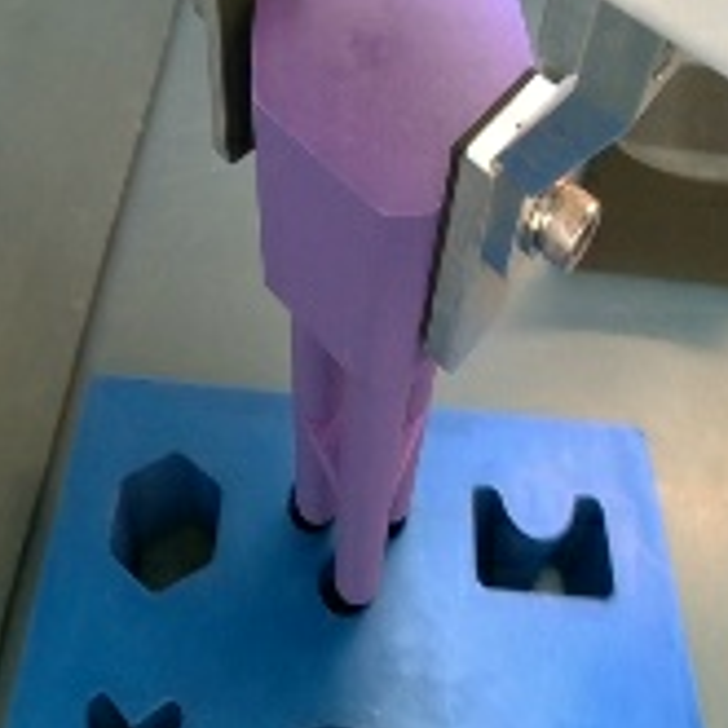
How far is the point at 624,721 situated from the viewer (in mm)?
237

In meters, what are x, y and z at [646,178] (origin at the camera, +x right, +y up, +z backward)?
(0.139, 0.069, -0.354)

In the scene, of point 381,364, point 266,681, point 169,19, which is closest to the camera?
point 381,364

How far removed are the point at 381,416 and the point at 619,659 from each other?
0.430 ft

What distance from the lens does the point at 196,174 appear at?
404 mm

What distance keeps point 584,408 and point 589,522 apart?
0.267 ft

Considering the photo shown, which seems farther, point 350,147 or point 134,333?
point 134,333

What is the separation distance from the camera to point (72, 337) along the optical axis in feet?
1.10

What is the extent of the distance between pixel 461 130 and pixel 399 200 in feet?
0.06

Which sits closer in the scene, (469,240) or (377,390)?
(469,240)

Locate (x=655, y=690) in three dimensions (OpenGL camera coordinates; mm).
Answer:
(98, -83, -243)

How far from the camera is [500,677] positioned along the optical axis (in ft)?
0.79

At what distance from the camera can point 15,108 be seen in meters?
0.33

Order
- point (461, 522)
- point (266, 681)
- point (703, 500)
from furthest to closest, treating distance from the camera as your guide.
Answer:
point (703, 500) → point (461, 522) → point (266, 681)

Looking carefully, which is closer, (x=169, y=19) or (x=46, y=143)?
(x=46, y=143)

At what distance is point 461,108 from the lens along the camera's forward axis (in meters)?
0.14

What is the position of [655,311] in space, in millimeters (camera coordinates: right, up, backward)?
(157, 22, -388)

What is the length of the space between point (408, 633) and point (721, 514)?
0.580ft

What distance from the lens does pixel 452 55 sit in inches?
5.58

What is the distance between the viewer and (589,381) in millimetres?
362

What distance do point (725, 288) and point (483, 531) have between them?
0.21 m

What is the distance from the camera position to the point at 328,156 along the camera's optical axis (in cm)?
13.4

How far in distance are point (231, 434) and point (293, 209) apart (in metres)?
0.14
